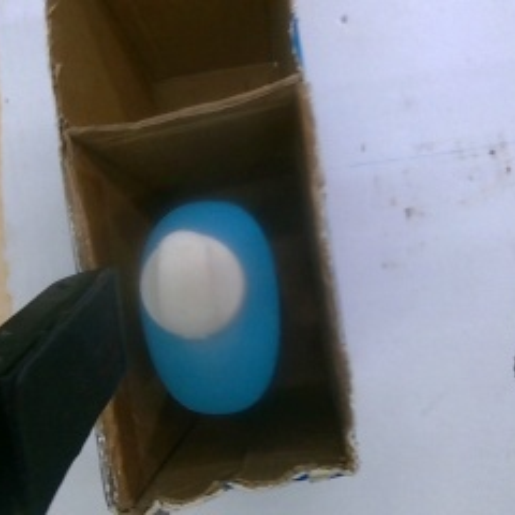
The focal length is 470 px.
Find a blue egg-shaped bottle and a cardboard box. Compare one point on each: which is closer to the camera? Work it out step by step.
Blue egg-shaped bottle: pixel (207, 265), depth ≈ 14.3 cm
Cardboard box: pixel (183, 91), depth ≈ 34.9 cm
Compare the depths: 14.3 < 34.9
Closer: blue egg-shaped bottle
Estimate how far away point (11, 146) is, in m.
0.367
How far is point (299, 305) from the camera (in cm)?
33.4
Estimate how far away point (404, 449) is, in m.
0.331
